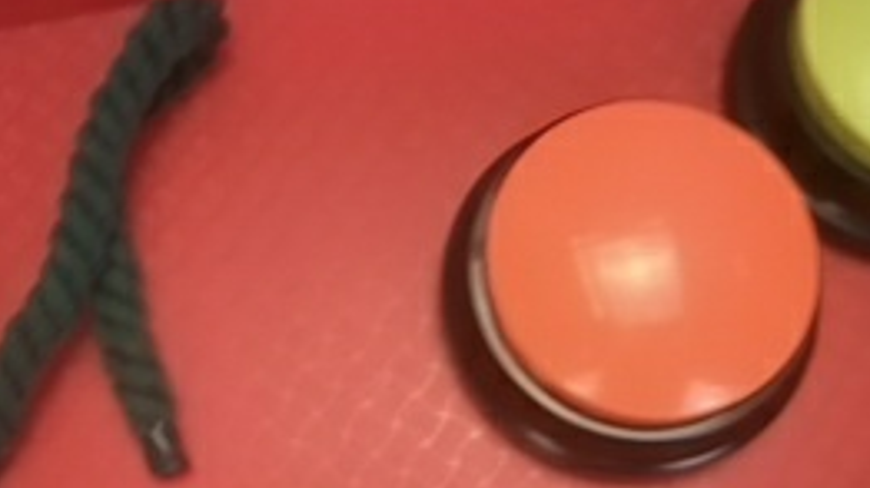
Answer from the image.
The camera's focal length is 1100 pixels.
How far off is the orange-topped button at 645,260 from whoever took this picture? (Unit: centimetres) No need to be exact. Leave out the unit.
23
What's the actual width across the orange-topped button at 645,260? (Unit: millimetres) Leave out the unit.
71
